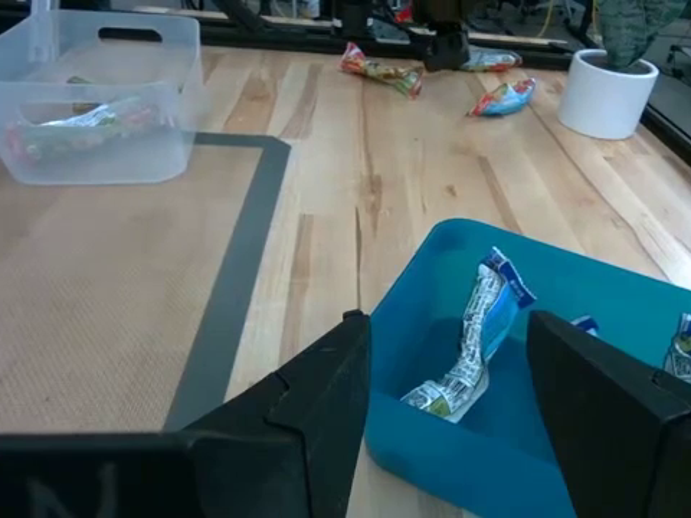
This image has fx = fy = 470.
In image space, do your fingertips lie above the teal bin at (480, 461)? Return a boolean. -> true
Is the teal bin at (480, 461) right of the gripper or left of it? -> right
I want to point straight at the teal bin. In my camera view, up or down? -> down
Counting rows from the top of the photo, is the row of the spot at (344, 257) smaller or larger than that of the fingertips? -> smaller
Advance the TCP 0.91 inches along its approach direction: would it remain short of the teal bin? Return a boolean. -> true
